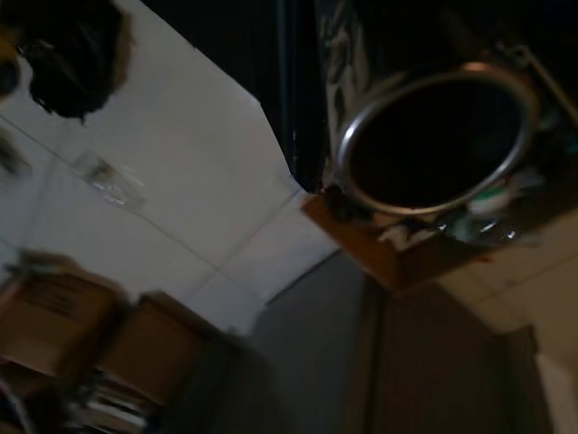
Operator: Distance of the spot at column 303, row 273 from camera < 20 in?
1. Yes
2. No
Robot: 2.
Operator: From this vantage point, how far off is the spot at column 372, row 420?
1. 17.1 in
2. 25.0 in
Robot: 2.
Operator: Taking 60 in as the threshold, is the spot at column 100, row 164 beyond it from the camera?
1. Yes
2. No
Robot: 2.
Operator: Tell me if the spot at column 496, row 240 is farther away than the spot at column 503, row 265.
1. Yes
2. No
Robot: 2.
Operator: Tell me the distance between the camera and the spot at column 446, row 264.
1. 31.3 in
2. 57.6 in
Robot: 1.
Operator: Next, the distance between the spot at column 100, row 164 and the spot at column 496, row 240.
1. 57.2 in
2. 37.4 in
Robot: 2.
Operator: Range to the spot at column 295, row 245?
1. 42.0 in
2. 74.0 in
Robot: 1.
